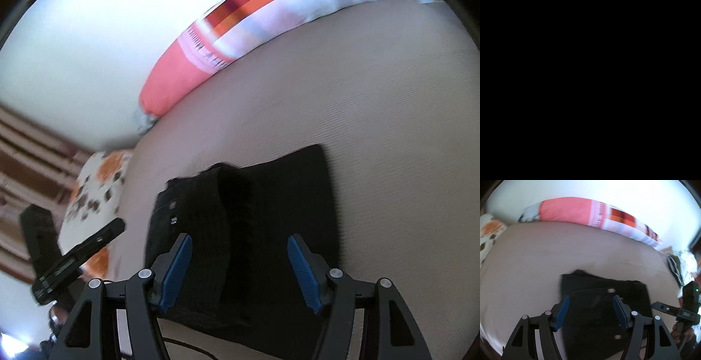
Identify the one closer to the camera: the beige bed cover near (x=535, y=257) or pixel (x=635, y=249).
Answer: The beige bed cover near (x=535, y=257), it seems.
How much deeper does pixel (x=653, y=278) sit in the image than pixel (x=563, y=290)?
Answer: Roughly 5.9 inches farther from the camera.
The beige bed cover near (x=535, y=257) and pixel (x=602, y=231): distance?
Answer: 14.4 inches or so.
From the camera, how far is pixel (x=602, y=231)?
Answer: Pixel (x=602, y=231) sits about 17.0 inches away.
